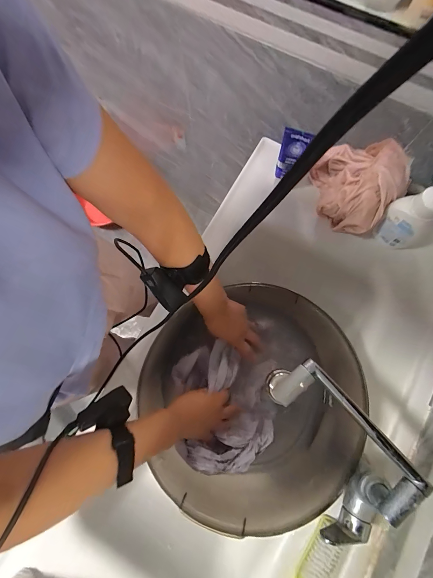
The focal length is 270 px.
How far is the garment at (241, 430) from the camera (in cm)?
49.9
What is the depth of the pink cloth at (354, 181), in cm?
52.0
